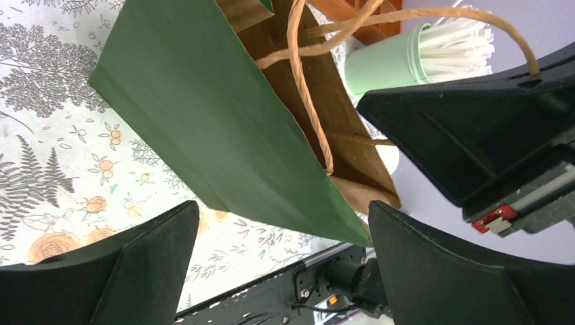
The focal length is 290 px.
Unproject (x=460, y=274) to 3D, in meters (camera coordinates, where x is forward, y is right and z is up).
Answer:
(0.070, 0.042, -0.027)

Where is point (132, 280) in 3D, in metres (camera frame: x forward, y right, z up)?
(0.085, -0.046, -0.034)

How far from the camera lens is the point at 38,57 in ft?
0.946

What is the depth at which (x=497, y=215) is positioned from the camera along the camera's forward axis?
0.140 meters

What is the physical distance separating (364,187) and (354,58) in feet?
1.466

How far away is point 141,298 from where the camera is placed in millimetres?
90

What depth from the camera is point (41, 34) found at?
29.1 cm

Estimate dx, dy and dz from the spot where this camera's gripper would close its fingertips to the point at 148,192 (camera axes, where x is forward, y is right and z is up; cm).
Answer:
(20.4, -16.8, -1.4)

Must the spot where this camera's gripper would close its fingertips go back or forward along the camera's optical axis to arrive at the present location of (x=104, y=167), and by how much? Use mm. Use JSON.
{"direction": "forward", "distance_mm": 174}

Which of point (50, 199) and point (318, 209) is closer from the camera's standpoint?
point (318, 209)

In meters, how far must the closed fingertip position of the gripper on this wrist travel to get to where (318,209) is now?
0.045

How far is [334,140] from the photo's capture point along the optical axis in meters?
0.213

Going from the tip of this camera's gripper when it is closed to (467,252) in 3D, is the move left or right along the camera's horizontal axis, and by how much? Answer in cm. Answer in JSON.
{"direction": "right", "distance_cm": 5.0}

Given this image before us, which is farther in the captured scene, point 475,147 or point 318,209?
point 318,209

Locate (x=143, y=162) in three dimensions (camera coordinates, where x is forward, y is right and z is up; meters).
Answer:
(0.350, -0.175, 0.004)

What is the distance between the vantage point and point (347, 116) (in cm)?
19.1

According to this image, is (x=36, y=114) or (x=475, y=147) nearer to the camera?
(x=475, y=147)

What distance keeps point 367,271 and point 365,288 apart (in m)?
0.029

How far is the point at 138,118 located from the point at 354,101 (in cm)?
44.5

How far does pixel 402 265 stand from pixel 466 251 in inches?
1.21

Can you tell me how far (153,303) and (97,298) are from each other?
32 millimetres

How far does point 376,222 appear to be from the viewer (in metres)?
0.135

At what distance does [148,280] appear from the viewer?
0.094 meters

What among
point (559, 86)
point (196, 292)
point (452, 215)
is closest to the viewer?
point (559, 86)

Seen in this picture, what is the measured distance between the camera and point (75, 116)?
307 mm

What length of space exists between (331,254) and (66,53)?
49.6cm

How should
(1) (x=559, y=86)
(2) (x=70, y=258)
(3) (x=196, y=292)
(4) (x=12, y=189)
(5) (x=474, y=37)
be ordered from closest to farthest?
(2) (x=70, y=258) < (1) (x=559, y=86) < (4) (x=12, y=189) < (3) (x=196, y=292) < (5) (x=474, y=37)
